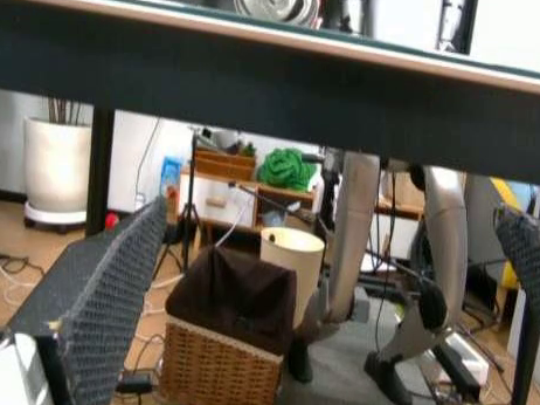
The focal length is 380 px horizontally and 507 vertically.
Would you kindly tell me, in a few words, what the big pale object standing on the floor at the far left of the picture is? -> A white plant pot
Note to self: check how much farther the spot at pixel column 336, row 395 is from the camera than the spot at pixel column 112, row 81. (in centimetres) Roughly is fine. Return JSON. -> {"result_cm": 94}
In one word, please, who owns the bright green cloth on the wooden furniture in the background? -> Unknown
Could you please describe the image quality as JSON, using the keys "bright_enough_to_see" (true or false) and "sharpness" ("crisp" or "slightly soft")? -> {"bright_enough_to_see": true, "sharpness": "slightly soft"}
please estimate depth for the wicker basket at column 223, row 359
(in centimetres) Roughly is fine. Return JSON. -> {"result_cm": 95}
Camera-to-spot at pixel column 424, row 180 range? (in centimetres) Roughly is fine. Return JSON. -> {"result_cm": 105}
